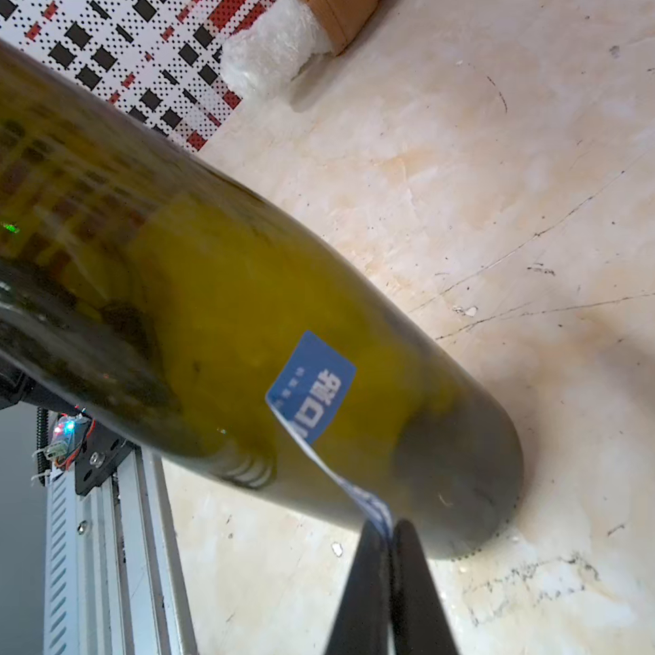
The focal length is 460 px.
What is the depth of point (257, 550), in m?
0.279
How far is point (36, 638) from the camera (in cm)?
35.4
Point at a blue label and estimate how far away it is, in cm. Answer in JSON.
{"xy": [311, 394], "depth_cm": 11.4}
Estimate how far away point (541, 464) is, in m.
0.212
